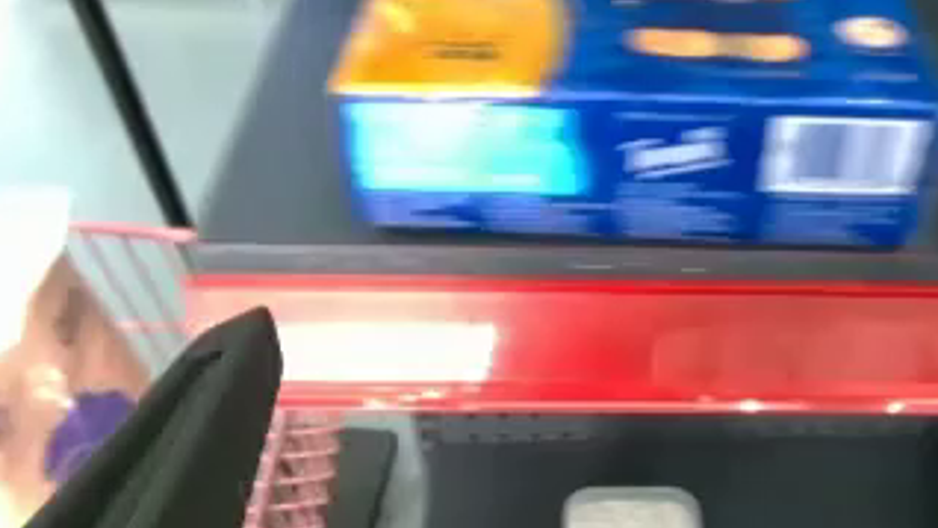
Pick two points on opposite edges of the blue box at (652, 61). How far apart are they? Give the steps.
Physical size: about 15.6 cm
Opposite edges: (342, 47), (934, 75)
Apparent size = sqrt((934 - 342)^2 + (75 - 47)^2) = 593 px
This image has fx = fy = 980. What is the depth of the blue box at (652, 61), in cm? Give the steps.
Depth = focal length * physical size / apparent size = 980 * 15.6 / 593 = 25.8 cm
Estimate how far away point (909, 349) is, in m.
0.275
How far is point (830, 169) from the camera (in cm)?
25.7
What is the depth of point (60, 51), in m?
2.174
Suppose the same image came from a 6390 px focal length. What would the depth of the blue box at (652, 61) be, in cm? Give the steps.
Depth = focal length * physical size / apparent size = 6390 * 15.6 / 593 = 168.1 cm
